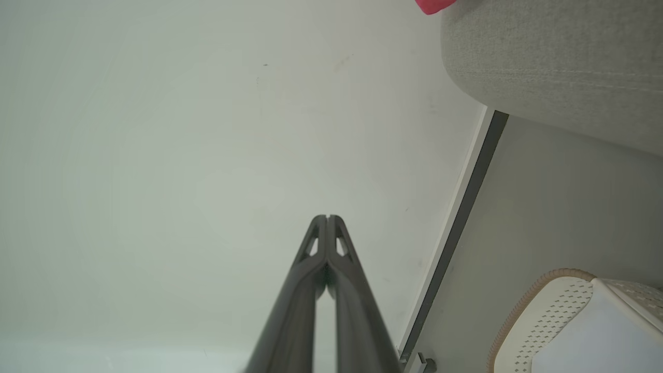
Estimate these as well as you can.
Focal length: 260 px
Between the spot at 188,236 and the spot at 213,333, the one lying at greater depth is the spot at 213,333.
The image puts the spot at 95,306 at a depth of 33.3 inches.
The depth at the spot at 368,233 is 29.9 inches.
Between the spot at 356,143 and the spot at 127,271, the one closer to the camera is the spot at 356,143.
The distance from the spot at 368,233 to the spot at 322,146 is 11.8 inches.
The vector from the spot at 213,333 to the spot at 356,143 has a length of 34.3 inches.
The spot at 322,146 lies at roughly 24.8 inches from the camera.
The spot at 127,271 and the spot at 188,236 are 10.3 inches apart.
